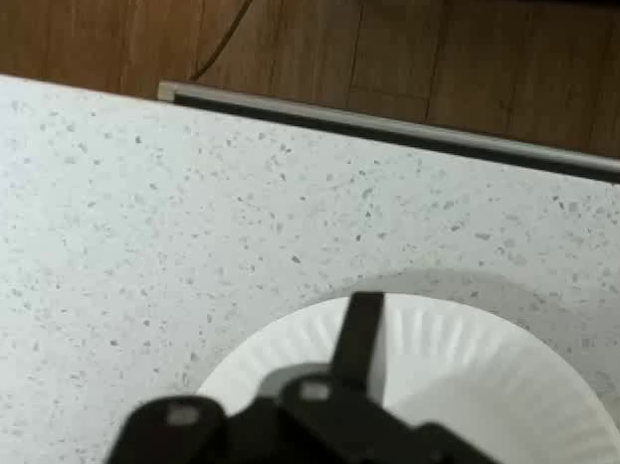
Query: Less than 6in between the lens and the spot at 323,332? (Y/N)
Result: N
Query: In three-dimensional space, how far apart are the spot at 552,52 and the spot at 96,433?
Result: 36.9in
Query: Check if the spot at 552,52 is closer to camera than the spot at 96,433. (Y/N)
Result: N
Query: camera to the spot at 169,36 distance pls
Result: 50.8in
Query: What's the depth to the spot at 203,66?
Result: 50.3in
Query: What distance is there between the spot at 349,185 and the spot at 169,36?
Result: 39.8in
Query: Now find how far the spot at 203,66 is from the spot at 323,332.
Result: 39.3in
